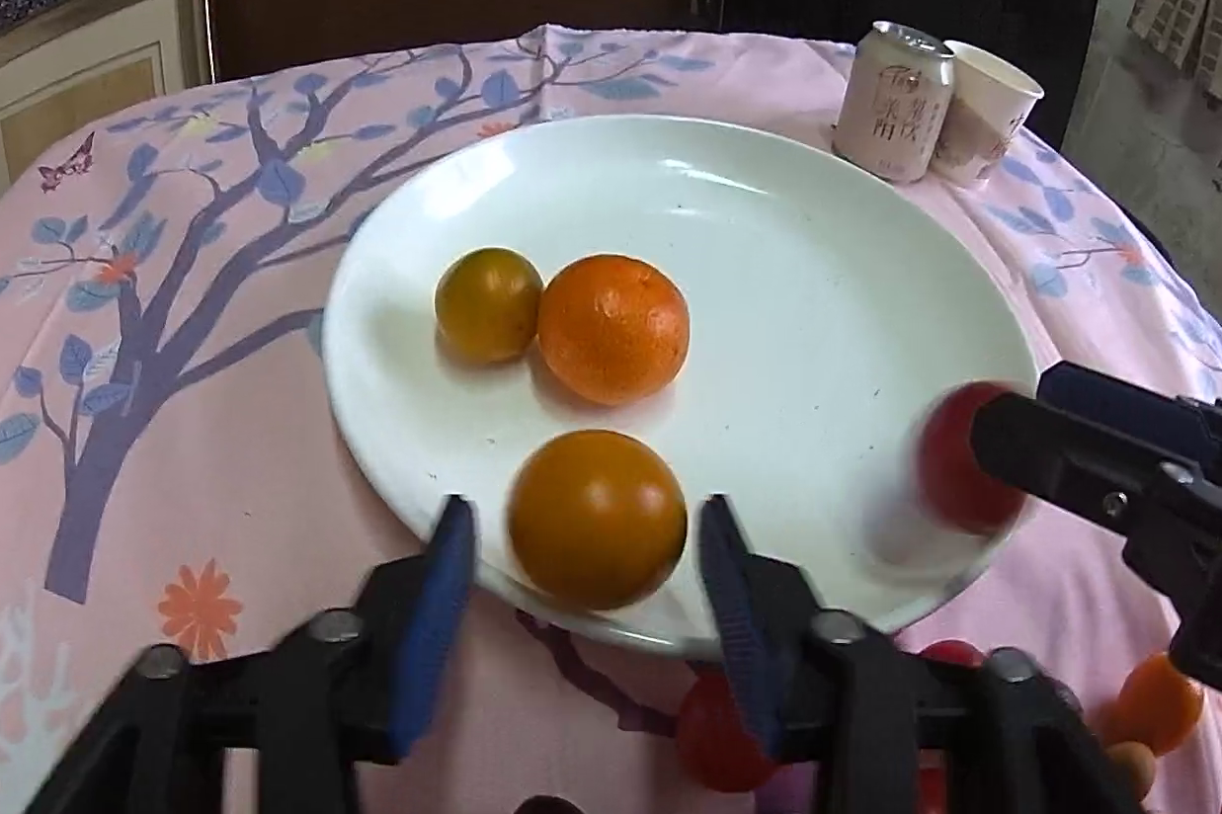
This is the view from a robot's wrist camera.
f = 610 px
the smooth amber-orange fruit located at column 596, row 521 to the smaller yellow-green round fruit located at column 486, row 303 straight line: 4 in.
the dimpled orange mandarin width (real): 2 in.
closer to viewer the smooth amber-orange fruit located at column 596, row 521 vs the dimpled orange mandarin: The smooth amber-orange fruit.
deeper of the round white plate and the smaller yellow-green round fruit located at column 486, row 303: The round white plate.
